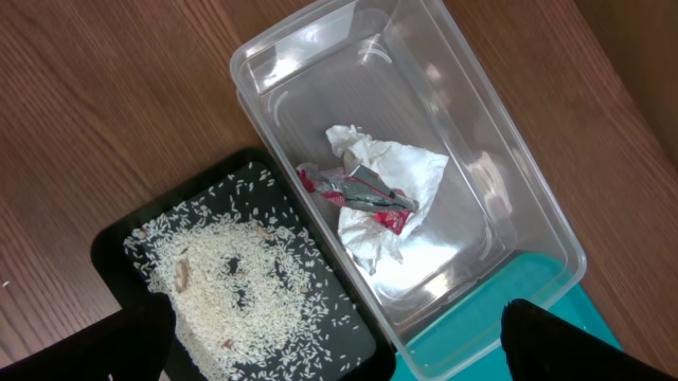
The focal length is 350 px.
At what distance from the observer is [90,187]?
0.347m

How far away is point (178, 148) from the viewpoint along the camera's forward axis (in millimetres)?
359

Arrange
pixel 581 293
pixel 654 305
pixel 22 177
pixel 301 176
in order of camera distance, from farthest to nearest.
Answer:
pixel 654 305 → pixel 581 293 → pixel 22 177 → pixel 301 176

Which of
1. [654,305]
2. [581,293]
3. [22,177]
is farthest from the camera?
[654,305]

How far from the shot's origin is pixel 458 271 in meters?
0.394

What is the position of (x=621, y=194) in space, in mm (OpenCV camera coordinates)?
(356, 3, 431)

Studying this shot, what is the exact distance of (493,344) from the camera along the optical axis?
288 millimetres

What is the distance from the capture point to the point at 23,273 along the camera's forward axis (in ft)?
1.101

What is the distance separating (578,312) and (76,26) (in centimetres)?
64.4

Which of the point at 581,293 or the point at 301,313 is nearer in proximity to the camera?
the point at 301,313

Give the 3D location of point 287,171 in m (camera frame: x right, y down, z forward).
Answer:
(-0.042, -0.016, 0.274)

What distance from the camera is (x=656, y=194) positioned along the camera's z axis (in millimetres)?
438

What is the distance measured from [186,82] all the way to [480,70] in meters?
0.292

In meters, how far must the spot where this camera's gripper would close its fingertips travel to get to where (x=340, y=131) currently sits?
0.257

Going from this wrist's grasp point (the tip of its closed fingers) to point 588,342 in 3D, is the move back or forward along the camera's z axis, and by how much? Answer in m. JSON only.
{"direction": "back", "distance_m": 0.027}

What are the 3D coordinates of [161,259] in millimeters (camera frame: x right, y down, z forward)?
(-182, 69, 349)

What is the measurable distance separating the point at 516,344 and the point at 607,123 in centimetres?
46.9

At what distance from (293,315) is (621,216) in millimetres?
422

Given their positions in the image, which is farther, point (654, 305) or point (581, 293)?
point (654, 305)

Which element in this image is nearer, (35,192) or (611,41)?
(35,192)

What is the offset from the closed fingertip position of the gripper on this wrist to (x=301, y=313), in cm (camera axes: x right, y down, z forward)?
(-4.1, 9.7, 27.2)

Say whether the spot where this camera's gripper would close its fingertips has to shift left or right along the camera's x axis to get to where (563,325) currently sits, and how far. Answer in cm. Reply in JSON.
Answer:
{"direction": "right", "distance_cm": 5.0}

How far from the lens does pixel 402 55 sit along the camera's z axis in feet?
1.261

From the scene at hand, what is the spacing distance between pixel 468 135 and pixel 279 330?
29.4cm

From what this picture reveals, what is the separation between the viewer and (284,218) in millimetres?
367

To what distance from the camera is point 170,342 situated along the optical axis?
0.094 metres

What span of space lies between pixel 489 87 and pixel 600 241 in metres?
0.278
